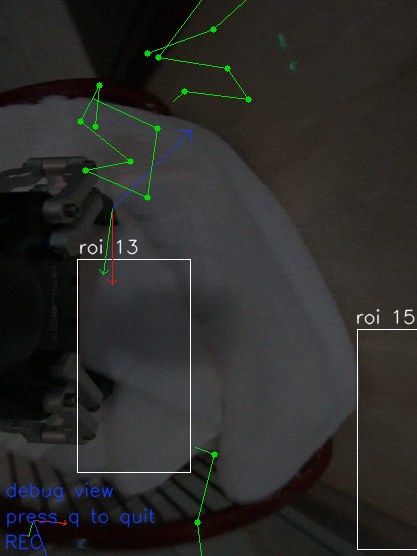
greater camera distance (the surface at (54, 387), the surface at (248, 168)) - the surface at (248, 168)
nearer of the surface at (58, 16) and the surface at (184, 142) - the surface at (184, 142)
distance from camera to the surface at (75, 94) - 10 inches
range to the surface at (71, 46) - 24 inches
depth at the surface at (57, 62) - 24 inches
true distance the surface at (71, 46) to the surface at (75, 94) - 19 inches
